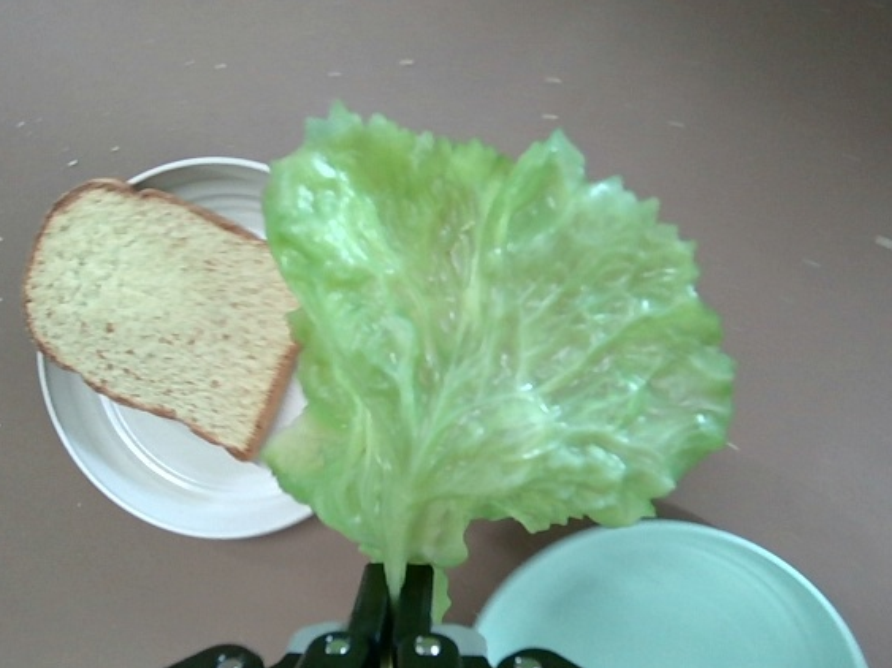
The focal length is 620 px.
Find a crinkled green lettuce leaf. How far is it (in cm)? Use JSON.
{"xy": [512, 358], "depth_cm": 13.9}
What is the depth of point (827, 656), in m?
0.301
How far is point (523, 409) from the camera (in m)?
0.139
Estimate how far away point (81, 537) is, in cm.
36.0
